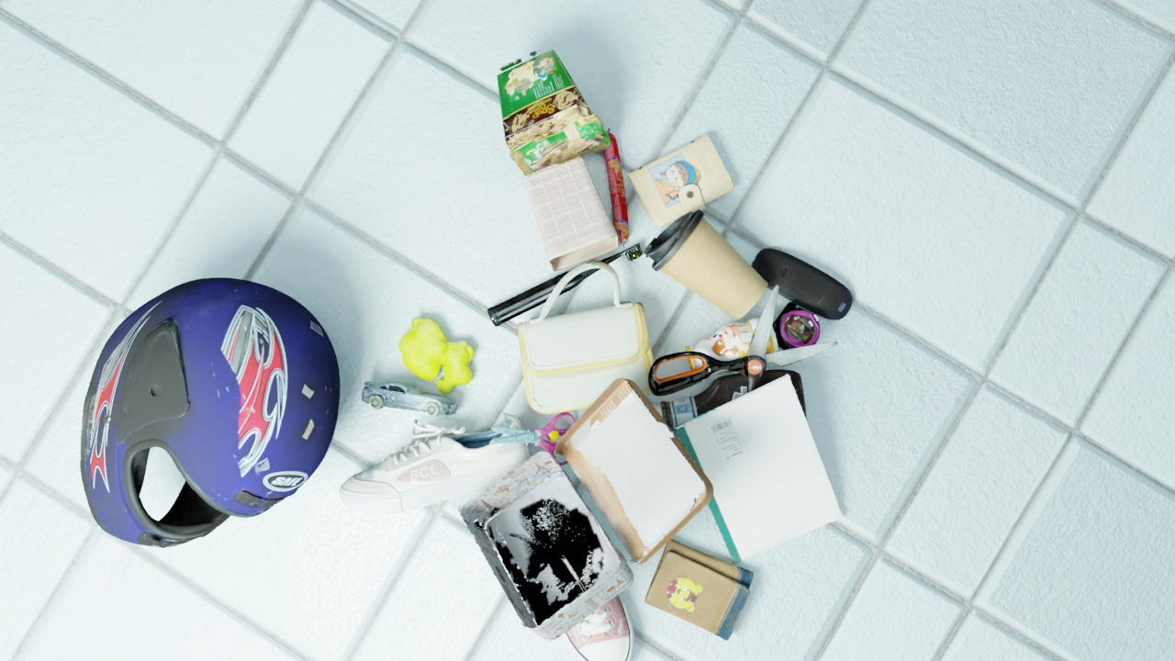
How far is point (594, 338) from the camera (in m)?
1.01
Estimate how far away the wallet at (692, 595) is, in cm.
104.9
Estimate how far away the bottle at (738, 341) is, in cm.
104.4
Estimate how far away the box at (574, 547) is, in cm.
95.6
